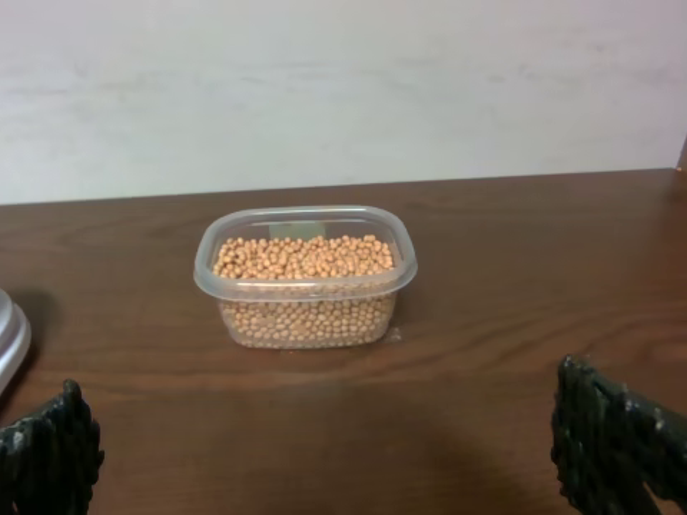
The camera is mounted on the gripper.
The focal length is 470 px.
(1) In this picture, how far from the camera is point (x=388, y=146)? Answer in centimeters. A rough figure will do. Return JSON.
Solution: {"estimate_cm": 61}
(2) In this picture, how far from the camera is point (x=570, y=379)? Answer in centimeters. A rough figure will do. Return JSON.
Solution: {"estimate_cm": 9}
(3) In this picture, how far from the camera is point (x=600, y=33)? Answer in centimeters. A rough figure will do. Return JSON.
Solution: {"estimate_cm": 57}
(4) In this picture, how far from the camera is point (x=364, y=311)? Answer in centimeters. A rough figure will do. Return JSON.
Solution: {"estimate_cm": 33}
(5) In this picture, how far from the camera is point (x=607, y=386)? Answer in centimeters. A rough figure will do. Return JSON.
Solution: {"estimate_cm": 8}
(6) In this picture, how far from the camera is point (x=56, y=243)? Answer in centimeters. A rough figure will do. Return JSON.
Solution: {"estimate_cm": 49}
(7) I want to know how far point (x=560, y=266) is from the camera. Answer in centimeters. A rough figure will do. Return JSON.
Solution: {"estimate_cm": 46}
